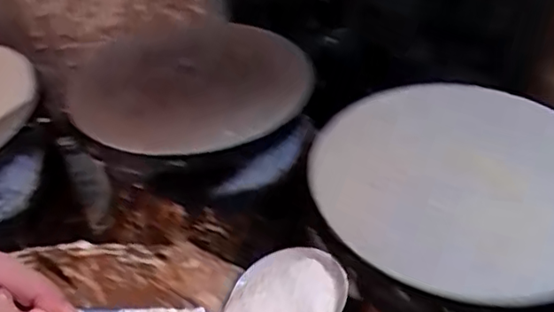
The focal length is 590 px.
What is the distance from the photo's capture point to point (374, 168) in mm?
748

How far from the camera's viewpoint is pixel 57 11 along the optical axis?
58.80 inches

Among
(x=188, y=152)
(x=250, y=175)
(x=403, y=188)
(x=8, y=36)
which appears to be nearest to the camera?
(x=403, y=188)

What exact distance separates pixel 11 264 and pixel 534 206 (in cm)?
70.5

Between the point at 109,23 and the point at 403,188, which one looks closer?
the point at 403,188

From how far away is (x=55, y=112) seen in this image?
0.968 metres

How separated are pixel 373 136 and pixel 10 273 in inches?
19.86

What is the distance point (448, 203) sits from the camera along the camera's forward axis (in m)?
0.694

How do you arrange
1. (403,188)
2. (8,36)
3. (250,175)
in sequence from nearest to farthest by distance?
(403,188) → (250,175) → (8,36)

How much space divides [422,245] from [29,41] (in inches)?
46.27

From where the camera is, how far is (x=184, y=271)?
758 mm

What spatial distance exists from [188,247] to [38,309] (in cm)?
46.0

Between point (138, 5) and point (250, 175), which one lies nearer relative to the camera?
point (250, 175)

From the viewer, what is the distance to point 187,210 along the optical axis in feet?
2.992

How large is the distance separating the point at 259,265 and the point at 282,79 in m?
0.526

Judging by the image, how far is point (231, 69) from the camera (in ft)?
3.412

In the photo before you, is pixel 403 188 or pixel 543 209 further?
pixel 543 209

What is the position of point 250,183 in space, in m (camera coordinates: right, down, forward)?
(-0.043, 0.044, 0.940)

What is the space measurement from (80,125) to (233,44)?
0.341 m

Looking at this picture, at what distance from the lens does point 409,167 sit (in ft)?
2.368

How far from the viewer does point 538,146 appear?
83.9cm

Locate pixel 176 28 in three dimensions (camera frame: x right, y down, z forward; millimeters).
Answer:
(-256, -323, 1502)

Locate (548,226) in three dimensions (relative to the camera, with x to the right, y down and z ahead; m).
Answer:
(0.379, 0.098, 0.824)
